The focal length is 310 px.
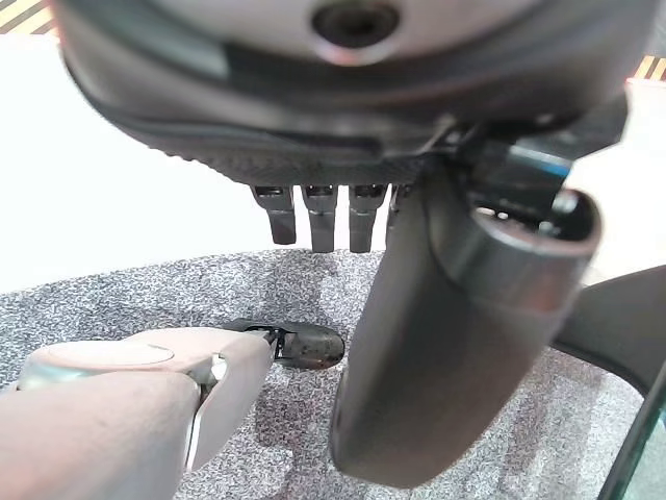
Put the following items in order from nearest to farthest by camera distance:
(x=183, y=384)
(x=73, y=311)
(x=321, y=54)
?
(x=321, y=54) < (x=183, y=384) < (x=73, y=311)

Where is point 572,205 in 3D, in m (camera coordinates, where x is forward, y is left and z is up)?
(0.061, -0.043, 0.011)

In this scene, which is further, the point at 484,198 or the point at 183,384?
the point at 183,384

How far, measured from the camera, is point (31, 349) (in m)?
0.416

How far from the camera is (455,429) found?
2.98 inches

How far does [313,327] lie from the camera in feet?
1.567

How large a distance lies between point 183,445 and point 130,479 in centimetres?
5.1

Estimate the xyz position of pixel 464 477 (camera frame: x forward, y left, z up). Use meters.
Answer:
(0.528, -0.193, -0.359)

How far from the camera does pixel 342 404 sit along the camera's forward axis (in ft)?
0.308

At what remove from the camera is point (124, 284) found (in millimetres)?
452

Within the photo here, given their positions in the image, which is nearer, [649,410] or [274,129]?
[274,129]

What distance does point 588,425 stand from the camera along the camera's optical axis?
0.592 metres

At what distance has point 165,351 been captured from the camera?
0.636ft

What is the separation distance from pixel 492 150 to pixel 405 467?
0.272ft

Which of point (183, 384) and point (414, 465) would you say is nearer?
point (414, 465)

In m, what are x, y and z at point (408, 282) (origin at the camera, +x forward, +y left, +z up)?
(0.064, -0.012, -0.004)

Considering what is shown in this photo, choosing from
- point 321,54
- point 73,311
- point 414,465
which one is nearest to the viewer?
point 321,54

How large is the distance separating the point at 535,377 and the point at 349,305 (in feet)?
1.241

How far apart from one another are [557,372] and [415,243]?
689 mm

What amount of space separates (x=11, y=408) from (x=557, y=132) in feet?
0.588

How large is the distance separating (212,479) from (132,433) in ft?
1.354

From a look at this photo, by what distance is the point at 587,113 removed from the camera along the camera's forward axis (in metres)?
0.053

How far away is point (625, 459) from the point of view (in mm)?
205
